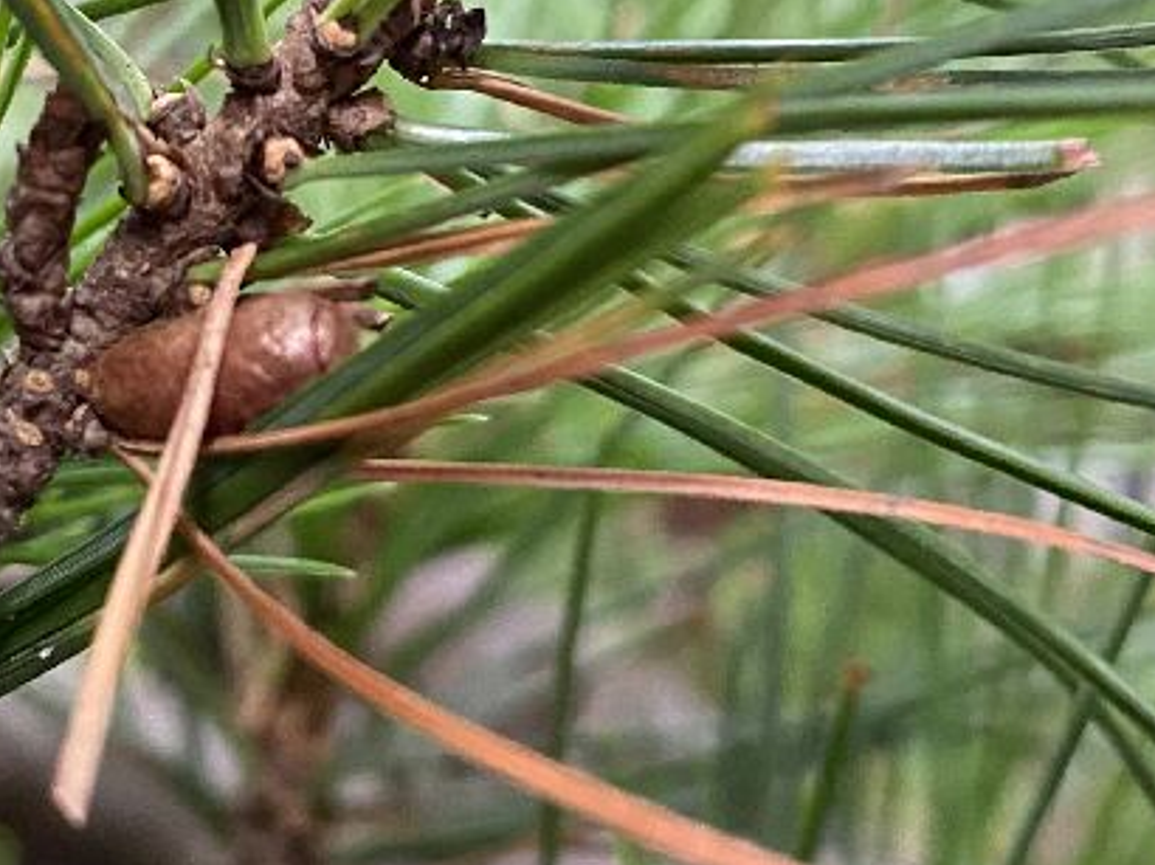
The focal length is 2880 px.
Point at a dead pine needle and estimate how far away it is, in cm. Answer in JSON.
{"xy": [145, 556], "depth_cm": 10.5}
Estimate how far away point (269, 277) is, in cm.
11.7
